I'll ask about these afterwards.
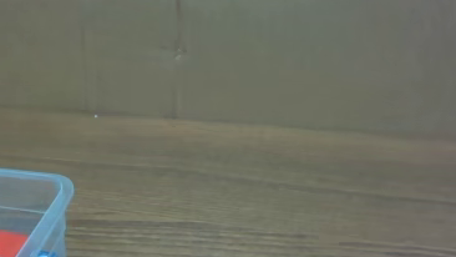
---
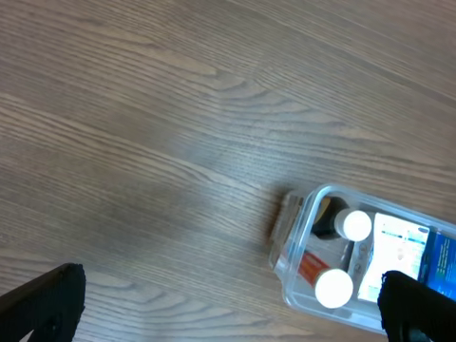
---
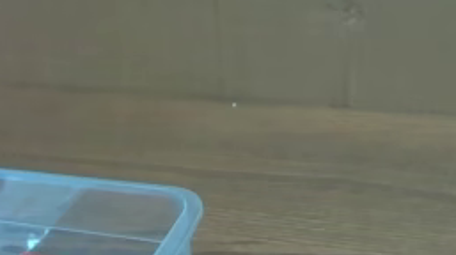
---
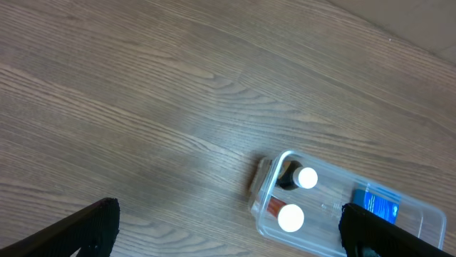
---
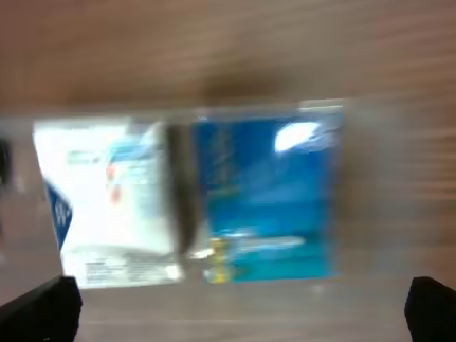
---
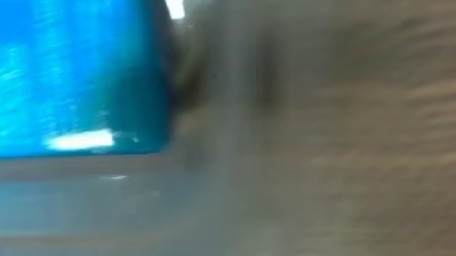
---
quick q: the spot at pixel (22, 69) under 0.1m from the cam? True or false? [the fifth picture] false
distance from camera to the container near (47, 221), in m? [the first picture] 0.234m
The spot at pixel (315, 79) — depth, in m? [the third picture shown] 0.639m
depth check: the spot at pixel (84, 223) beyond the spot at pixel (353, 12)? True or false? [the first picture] false
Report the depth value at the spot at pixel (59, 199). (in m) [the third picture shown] 0.342m
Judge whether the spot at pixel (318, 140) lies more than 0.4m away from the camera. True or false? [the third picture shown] true
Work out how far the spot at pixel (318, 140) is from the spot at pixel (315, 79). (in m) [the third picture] 0.097m
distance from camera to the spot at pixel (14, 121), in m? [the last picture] 0.124m
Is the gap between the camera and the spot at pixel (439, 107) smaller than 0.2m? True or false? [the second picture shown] false
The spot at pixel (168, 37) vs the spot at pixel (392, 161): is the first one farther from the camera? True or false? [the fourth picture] false
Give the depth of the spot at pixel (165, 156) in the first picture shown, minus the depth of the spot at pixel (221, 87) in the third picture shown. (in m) -0.154m
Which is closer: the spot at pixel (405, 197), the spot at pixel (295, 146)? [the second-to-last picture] the spot at pixel (295, 146)
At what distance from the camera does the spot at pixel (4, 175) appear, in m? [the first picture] 0.286m
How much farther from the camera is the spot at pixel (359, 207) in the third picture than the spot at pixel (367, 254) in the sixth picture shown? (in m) 0.301m
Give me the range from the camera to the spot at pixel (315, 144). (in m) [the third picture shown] 0.563m
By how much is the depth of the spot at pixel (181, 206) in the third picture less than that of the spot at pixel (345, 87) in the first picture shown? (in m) 0.321m
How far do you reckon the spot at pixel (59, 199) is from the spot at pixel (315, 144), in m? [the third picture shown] 0.286m
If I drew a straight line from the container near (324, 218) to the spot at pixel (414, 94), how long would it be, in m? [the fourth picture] 0.353m
